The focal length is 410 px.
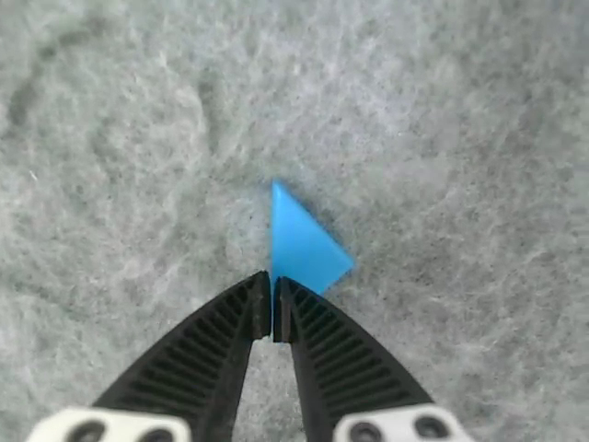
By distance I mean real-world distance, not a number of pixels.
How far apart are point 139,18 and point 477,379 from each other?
6.10 inches

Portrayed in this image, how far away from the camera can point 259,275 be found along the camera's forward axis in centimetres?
12.2

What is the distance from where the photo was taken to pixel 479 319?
0.141 metres

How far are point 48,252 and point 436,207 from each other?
0.383 feet

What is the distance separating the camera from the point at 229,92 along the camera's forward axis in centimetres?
11.3

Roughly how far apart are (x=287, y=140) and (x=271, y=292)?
4.5 cm

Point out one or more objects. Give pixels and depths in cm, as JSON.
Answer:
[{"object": "blue triangle", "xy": [302, 241], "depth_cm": 12.2}]

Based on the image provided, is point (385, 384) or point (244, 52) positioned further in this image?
point (244, 52)

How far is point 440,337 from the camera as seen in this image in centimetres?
14.2

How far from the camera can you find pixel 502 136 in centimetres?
12.6

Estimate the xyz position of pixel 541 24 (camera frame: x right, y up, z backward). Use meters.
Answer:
(0.068, 0.056, -0.118)

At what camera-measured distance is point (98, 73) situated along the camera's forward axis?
10.9 centimetres

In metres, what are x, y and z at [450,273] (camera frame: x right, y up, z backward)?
(0.048, -0.017, -0.136)

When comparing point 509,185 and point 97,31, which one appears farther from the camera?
point 509,185

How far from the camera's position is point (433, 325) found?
14.0 cm

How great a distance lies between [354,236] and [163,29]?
78mm

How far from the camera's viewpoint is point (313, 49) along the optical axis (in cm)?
11.3

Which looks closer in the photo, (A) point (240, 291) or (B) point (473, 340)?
(A) point (240, 291)
